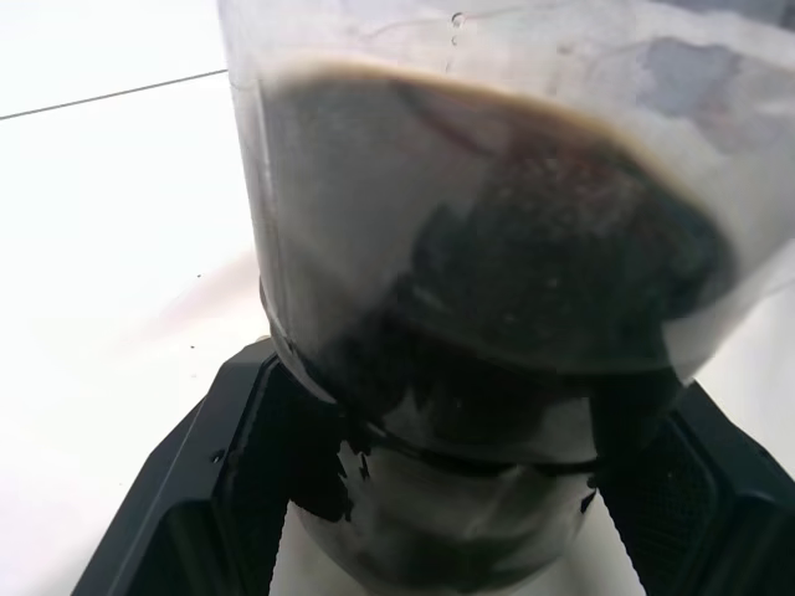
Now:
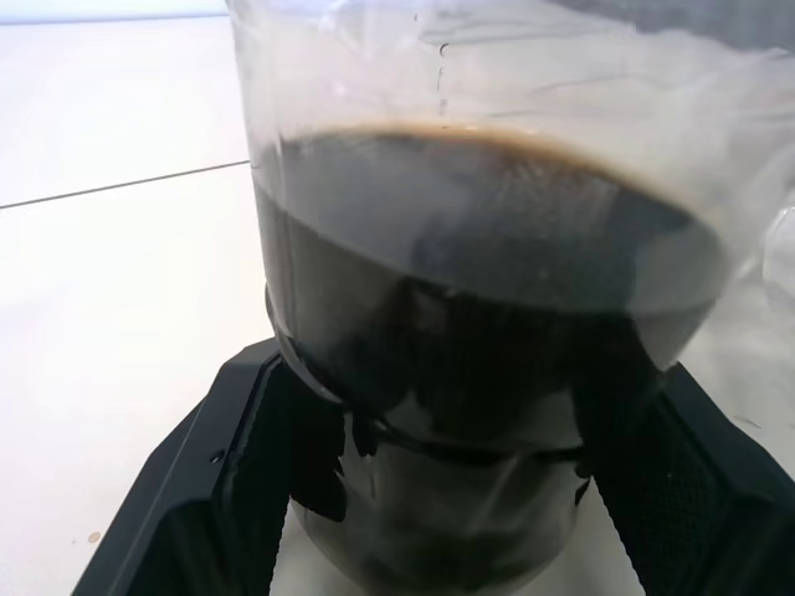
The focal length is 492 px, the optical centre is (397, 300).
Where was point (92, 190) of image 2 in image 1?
out of view
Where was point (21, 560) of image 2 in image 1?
out of view
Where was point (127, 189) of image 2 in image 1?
out of view
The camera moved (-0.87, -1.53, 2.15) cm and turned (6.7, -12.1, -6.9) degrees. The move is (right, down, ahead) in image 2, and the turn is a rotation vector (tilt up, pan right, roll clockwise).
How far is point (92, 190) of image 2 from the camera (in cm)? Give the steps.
In image 1: out of view, so can't triangulate
Estimated depth ≈ 21.4 cm
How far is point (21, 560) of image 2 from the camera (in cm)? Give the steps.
In image 1: out of view, so can't triangulate
Estimated depth ≈ 9.8 cm
